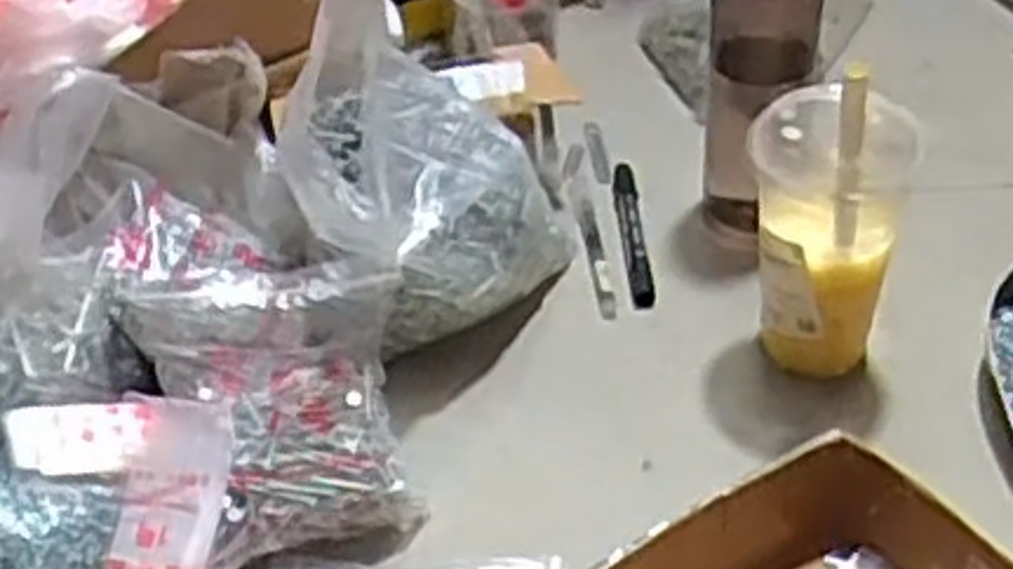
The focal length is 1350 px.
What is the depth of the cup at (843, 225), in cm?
77.4
